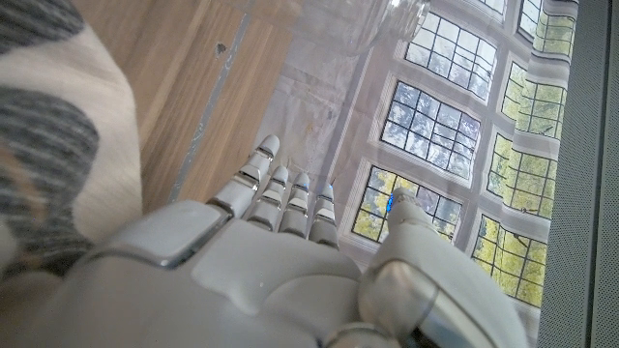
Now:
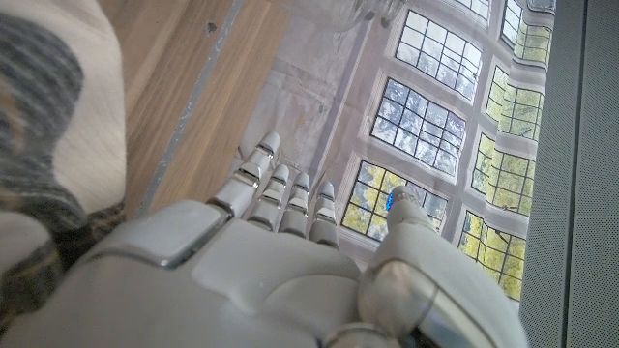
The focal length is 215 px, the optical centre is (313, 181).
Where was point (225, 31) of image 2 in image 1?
[235, 48]
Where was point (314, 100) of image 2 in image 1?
[323, 105]
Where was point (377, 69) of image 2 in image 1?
[387, 72]
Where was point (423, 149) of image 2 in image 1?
[435, 152]
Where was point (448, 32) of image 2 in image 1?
[460, 29]
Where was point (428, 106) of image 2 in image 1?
[440, 108]
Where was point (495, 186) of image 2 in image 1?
[513, 187]
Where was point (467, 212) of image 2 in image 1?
[483, 216]
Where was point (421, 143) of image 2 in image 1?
[433, 146]
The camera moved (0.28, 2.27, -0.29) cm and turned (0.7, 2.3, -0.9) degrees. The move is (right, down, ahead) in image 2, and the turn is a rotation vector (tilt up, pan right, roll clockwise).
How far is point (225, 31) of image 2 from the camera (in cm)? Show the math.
In image 1: (235, 48)
Lens distortion: small, but non-square pixels can throw off triangulation
Depth ≈ 27.0 cm
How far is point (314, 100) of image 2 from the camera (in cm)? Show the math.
In image 1: (323, 105)
Lens distortion: small
Corrected for the turn = (323, 105) rotated by (-0.7, -2.3, 0.9) degrees = (316, 108)
Parallax in y = 108 − 100 = 8 px, too small to triangulate
Depth ≈ 55.3 cm
